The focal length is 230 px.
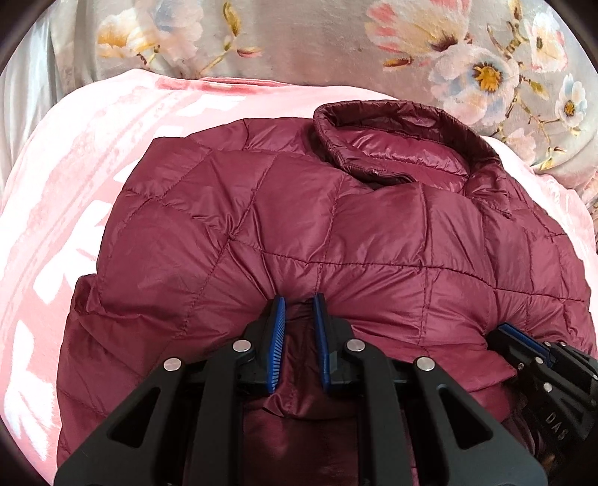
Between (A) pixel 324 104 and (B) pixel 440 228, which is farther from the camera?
(A) pixel 324 104

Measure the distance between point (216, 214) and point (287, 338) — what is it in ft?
0.271

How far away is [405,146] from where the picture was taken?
8.94 inches

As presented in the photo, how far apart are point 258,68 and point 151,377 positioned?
445mm

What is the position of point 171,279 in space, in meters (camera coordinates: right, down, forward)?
(-0.068, 0.019, 0.108)

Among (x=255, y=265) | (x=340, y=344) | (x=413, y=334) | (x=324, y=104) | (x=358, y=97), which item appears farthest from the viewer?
(x=358, y=97)

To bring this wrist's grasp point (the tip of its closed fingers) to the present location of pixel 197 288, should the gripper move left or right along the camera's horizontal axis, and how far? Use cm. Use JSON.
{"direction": "left", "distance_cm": 5.3}

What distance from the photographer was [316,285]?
0.117m

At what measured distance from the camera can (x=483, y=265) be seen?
11.9cm

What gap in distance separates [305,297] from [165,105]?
371 mm

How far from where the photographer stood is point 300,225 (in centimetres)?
13.3

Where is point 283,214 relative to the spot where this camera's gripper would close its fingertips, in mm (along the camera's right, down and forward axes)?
(-9, -52, 6)

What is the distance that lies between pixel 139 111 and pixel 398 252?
0.392 m

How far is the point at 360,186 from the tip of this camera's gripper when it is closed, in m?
0.094

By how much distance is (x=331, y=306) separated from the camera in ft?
0.367

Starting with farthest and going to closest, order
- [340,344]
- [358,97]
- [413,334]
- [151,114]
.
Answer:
[358,97], [151,114], [413,334], [340,344]

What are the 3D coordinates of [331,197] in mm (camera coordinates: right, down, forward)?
(21, -29, 148)

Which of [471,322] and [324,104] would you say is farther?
[324,104]

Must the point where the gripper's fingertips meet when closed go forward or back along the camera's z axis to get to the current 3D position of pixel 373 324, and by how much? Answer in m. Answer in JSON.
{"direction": "back", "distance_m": 0.027}

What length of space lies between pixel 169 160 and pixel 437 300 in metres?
0.205

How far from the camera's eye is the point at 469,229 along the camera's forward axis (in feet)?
0.423

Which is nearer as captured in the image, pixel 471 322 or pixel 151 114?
pixel 471 322

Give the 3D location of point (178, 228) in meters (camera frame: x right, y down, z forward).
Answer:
(-0.070, -0.008, 0.121)

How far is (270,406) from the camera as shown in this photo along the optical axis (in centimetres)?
7.9

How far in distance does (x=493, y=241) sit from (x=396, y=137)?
0.550 feet

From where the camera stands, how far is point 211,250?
0.397 feet

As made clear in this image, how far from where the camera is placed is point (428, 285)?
0.110 metres
